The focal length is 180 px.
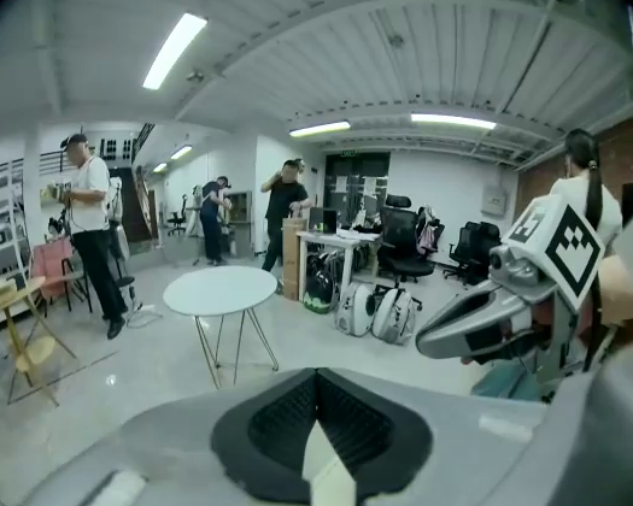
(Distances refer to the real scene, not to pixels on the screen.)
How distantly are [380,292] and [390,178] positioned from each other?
2.94 metres

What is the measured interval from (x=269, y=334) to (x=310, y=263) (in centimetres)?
104.3

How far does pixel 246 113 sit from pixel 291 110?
0.86 meters

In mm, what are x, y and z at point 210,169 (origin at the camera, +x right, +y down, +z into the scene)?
(-2477, -2048, 3803)

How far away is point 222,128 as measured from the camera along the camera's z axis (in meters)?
3.15

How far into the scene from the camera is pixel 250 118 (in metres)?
3.04

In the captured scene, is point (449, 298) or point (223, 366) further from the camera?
point (449, 298)

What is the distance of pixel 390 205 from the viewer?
2112 millimetres

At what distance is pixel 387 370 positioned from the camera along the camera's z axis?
1.06 m

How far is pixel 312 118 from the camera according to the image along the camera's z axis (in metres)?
3.07

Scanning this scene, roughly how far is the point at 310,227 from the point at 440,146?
3.42m

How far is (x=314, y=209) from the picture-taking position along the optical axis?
185.3 cm

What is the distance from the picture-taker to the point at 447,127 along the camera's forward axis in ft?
8.40

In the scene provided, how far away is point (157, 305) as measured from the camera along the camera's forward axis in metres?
1.55

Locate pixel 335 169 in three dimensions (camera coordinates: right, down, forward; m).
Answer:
(0.512, -2.217, 4.642)

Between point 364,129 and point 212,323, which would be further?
point 364,129

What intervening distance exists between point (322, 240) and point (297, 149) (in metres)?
3.14

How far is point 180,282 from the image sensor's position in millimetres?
719

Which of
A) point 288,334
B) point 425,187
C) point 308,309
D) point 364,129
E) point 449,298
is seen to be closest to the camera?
point 288,334

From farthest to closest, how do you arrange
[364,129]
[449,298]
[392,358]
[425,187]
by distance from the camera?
[425,187], [364,129], [449,298], [392,358]

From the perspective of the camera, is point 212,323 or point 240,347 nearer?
point 240,347

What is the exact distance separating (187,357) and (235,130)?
4.06 meters

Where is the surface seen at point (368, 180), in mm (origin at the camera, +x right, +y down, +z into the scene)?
(1272, -1810, 4321)
